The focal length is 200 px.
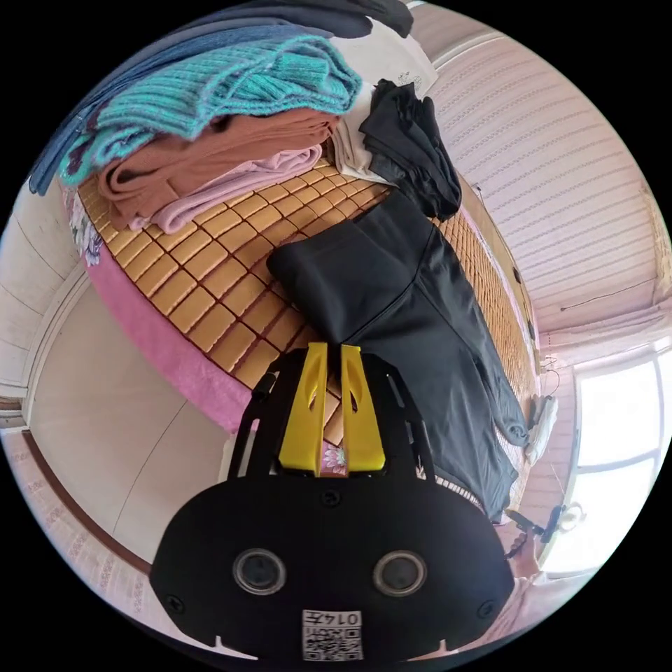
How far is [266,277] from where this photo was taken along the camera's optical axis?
17.7 centimetres

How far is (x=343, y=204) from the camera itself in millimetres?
250

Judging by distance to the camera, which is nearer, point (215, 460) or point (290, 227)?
point (290, 227)

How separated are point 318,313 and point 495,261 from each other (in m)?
1.07

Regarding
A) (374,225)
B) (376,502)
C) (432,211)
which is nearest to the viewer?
(376,502)

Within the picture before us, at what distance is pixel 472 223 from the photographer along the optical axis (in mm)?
665

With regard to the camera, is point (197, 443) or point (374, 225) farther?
point (197, 443)

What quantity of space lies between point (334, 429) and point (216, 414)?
116 mm

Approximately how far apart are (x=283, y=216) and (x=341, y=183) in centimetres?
14.8

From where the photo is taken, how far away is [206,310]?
0.476ft

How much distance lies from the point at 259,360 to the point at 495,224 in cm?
211.2

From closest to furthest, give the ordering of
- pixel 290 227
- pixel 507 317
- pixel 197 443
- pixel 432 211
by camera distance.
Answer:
pixel 290 227, pixel 432 211, pixel 197 443, pixel 507 317

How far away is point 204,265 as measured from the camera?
14.7 cm

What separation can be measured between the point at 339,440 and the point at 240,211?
26.5 cm

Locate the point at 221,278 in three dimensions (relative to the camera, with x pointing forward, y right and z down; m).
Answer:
(0.155, -0.105, -0.059)

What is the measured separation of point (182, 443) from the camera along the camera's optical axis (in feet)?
1.55

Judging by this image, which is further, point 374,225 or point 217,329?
point 374,225

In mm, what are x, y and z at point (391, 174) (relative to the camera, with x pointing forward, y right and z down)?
(247, 89, -278)

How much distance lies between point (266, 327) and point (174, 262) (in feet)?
0.36

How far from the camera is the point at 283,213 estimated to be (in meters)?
0.20

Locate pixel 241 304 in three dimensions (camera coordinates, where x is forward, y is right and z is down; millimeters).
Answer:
(162, -85, -35)

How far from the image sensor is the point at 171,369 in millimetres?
141

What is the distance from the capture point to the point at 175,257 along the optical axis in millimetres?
132
